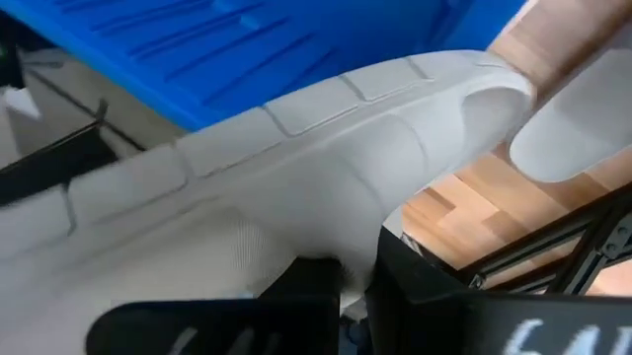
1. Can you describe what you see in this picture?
A pale grey, slipper-like object with a chunky, grooved edge is at my black gripper, with a blue plastic bin behind it and another pale rounded piece off to the right.
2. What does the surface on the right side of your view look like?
It is a light brown surface with a wood-plank pattern.
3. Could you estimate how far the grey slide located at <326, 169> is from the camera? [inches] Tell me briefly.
3.2 inches, roughly.
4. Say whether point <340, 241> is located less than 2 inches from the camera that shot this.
nope
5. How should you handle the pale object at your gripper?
I should hold it firmly enough that it doesn't slip, without squeezing it out of shape.
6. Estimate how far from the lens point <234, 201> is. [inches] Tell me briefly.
3.1 inches from the camera.
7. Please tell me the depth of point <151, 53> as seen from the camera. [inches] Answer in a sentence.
Point <151, 53> sits about 10.1 inches away.
